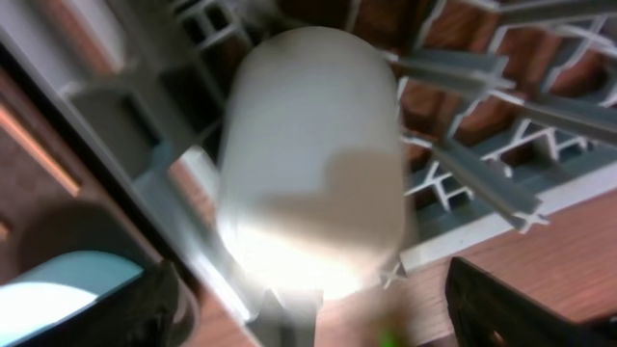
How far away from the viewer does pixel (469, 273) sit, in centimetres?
8.2
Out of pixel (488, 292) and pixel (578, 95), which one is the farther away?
pixel (578, 95)
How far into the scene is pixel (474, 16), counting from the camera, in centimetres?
16.6
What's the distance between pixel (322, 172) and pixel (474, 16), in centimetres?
14.2
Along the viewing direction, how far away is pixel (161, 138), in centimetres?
10.8
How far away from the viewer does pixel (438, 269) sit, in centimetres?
23.1
